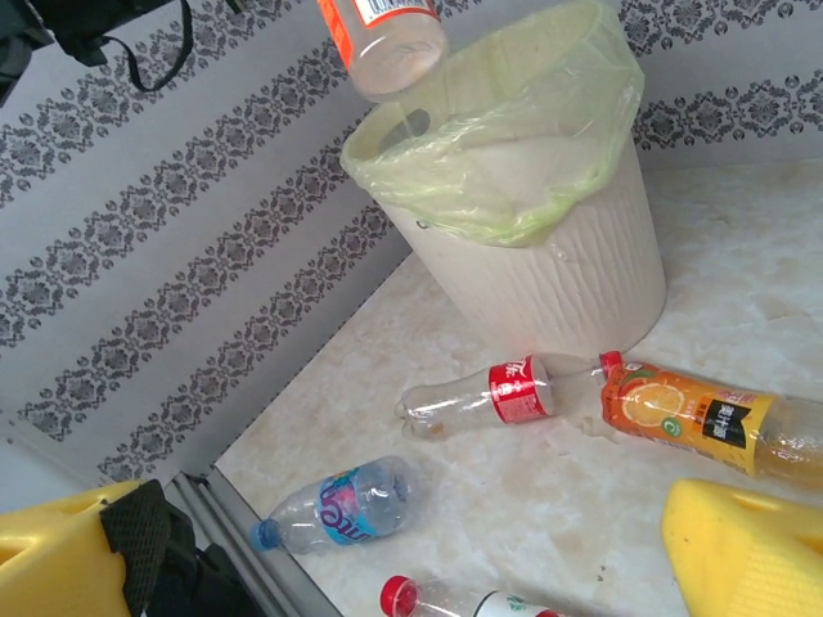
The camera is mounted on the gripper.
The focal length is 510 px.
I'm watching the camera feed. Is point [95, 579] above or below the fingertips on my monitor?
below
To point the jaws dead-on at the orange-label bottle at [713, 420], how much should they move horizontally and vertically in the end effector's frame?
222 mm right, then 159 mm down
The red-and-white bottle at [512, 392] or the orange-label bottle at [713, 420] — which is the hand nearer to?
the orange-label bottle
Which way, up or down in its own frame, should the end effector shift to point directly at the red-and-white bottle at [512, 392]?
down
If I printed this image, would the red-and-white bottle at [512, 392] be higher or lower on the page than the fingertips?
higher
